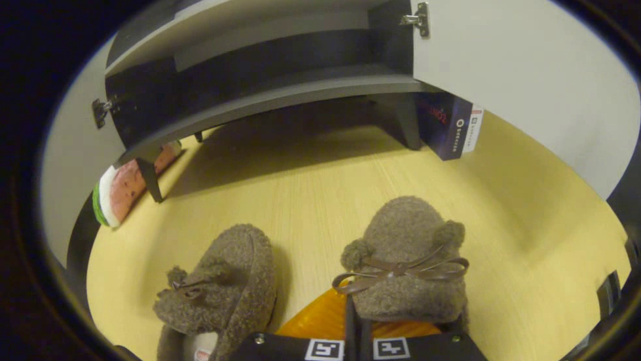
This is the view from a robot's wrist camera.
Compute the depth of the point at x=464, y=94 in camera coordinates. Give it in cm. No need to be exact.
15

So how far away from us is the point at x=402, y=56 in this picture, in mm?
299

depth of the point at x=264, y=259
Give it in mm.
157

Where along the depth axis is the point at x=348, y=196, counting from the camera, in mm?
254

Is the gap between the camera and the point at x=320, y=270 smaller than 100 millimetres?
no

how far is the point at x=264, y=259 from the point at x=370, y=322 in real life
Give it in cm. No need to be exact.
10

